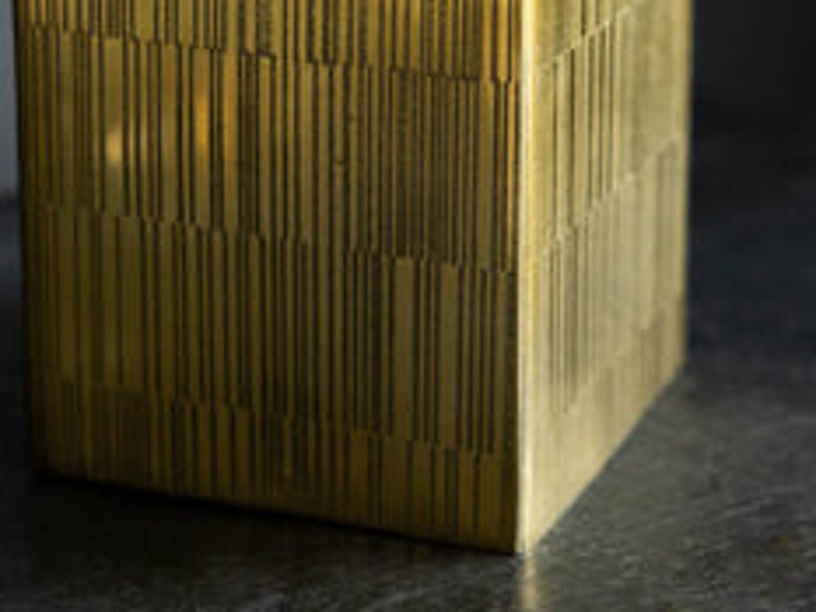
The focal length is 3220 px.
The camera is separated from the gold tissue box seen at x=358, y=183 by 74.7 cm.
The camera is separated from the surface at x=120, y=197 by 77.2 cm.
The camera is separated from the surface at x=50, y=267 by 78.5 cm.
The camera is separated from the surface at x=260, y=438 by 77.1 cm.
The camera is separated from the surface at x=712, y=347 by 86.6 cm.
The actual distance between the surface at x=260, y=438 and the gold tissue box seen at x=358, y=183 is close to 7.1 cm.
